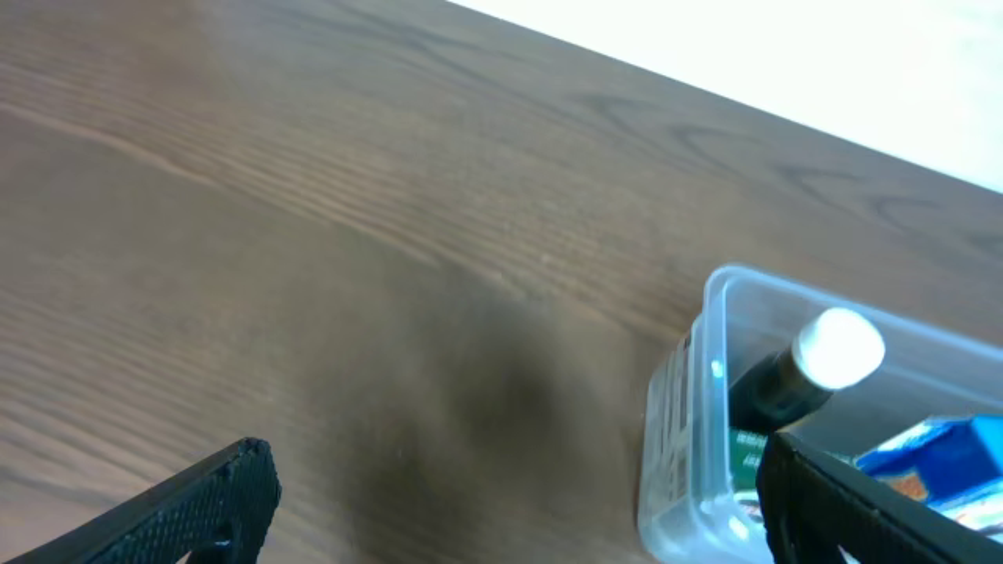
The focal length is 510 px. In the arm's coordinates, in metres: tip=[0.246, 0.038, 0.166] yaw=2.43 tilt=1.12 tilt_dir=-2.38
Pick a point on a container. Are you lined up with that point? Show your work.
Container: pixel (937, 375)
Spot straight below the gripper: below the picture
Error right in the picture ≈ 0.258 m
Error up in the picture ≈ 0.096 m
Picture right, in the arm's axes = (cos(yaw), sin(yaw)) = (cos(2.43), sin(2.43)) = (-0.757, 0.653)
Picture up, in the arm's axes = (-sin(yaw), cos(yaw)) = (-0.653, -0.757)
Move = error right × picture right + error up × picture up = 0.258 × (-0.757, 0.653) + 0.096 × (-0.653, -0.757) = (-0.258, 0.096) m
Target = tip + move = (0.246, 0.038) + (-0.258, 0.096) = (-0.012, 0.134) m
Length of the move = √((-0.258)² + 0.096²) = 0.275 m
Lined up (within 0.02 m)? 0.275 ≥ 0.02, so no
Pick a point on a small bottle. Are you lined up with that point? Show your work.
Small bottle: pixel (834, 354)
Spot straight below the gripper: below the picture
Error right in the picture ≈ 0.159 m
Error up in the picture ≈ 0.078 m
Picture right, in the arm's axes = (cos(yaw), sin(yaw)) = (cos(2.43), sin(2.43)) = (-0.757, 0.653)
Picture up, in the arm's axes = (-sin(yaw), cos(yaw)) = (-0.653, -0.757)
Move = error right × picture right + error up × picture up = 0.159 × (-0.757, 0.653) + 0.078 × (-0.653, -0.757) = (-0.171, 0.045) m
Target = tip + move = (0.246, 0.038) + (-0.171, 0.045) = (0.075, 0.083) m
Length of the move = √((-0.171)² + 0.045²) = 0.177 m
Lined up (within 0.02 m)? 0.177 ≥ 0.02, so no
